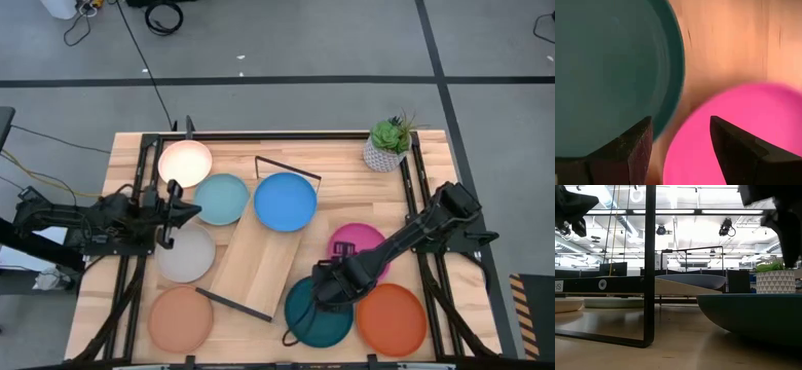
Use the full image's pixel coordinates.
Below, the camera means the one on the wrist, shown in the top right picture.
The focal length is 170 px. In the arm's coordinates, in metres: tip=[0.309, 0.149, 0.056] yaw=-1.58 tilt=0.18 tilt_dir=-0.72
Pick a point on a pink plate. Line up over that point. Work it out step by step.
Pink plate: pixel (761, 115)
Spot straight below the gripper: (671, 95)
Gap right in the image ≈ 0.108 m
Gap up in the image ≈ -0.028 m
Image right, in the arm's axes = (cos(yaw), sin(yaw)) = (cos(-1.58), sin(-1.58)) = (-0.009, -1.000)
Image up, in the arm's axes = (-sin(yaw), cos(yaw)) = (1.000, -0.009)
Move = gap right × image right + gap up × image up = 0.108 × (-0.009, -1.000) + (-0.028) × (1.000, -0.009) = (-0.029, -0.108) m
Target = tip + move = (0.309, 0.149) + (-0.029, -0.108) = (0.280, 0.041) m
Distance to move = √((-0.029)² + (-0.108)²) = 0.112 m
Lined up to begin with (within 0.02 m)? 0.112 ≥ 0.02, so no
